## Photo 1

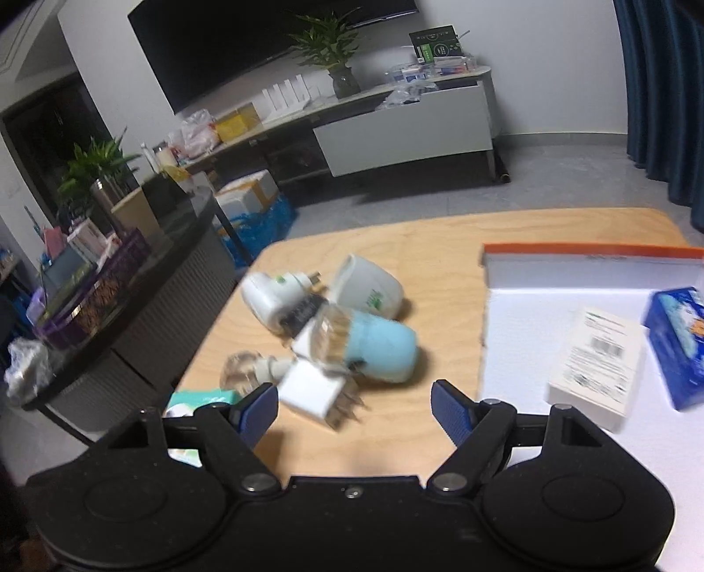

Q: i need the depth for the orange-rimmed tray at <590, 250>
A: 8.5 inches
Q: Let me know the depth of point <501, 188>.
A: 43.3 inches
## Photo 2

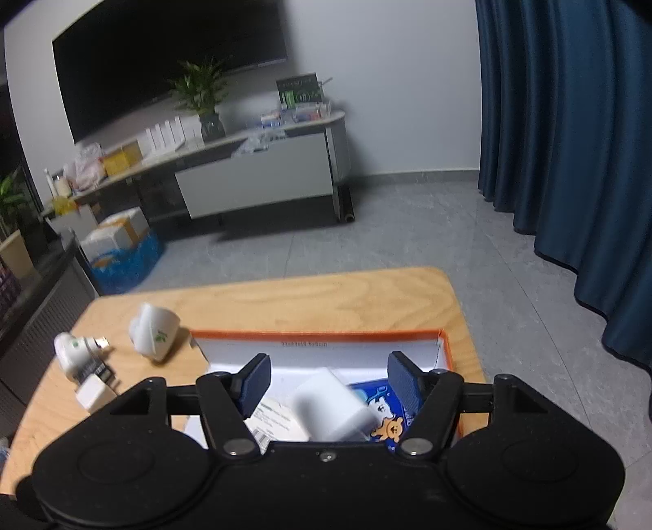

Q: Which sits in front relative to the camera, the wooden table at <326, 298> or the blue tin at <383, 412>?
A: The blue tin
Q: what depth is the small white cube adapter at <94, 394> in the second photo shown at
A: 9.5 inches
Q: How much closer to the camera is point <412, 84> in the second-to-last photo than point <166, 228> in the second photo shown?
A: 22.3 inches
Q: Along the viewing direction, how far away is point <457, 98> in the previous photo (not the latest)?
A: 33.1 inches
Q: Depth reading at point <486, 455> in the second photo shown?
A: 1.9 inches
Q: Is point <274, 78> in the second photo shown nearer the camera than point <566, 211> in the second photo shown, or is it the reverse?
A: Point <566, 211> in the second photo shown
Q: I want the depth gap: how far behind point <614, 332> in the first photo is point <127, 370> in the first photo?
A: 12.7 inches
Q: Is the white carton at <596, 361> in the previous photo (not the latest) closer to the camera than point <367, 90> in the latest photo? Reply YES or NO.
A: YES
